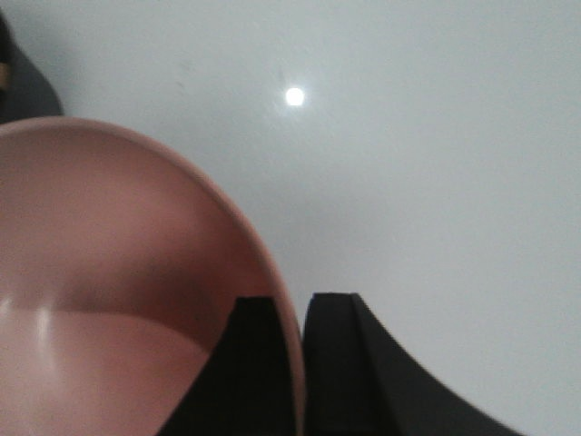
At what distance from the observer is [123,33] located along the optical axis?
35.3 centimetres

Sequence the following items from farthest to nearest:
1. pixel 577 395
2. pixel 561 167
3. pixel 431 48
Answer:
pixel 431 48
pixel 561 167
pixel 577 395

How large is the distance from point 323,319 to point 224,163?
0.24 metres

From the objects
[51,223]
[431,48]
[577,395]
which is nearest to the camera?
[51,223]

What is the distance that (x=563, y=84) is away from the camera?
1.169 ft

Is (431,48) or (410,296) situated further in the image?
(431,48)

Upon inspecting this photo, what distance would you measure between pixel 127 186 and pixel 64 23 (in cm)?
28.1

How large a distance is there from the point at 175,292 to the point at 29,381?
0.181 feet

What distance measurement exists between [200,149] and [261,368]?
26.2 cm

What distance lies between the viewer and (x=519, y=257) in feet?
1.03

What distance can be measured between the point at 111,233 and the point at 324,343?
0.09 m

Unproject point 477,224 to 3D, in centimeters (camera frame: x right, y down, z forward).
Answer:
(13.5, 1.3, 32.0)

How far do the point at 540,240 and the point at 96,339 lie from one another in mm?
294

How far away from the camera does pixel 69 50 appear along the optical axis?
345mm

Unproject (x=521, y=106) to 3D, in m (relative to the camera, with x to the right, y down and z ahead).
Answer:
(0.180, -0.078, 0.349)

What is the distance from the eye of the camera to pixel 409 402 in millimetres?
72

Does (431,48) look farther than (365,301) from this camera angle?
Yes

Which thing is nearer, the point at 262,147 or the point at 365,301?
the point at 365,301

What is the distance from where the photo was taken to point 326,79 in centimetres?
34.9

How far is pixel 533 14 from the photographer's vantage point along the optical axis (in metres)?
0.38

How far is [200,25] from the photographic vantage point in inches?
14.14

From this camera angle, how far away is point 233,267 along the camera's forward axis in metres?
0.15

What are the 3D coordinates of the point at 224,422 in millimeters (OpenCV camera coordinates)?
(-10, 33, 69)
